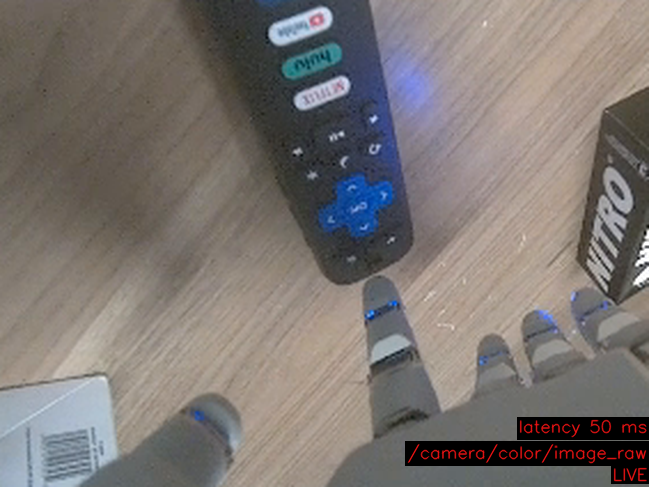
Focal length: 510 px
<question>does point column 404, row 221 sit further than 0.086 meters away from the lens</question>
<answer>Yes</answer>
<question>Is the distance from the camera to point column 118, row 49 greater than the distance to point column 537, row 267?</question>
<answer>No</answer>
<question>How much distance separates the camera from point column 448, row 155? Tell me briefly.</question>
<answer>0.218 meters, roughly.</answer>
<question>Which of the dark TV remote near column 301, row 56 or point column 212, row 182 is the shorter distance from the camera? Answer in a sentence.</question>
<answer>It looks like the dark TV remote near column 301, row 56 is nearer.</answer>
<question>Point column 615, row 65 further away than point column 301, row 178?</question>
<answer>Yes</answer>
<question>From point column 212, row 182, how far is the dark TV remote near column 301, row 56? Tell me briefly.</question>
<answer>Around 0.062 meters, point to point.</answer>
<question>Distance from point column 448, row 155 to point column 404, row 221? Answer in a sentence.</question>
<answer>That's roughly 0.036 meters.</answer>
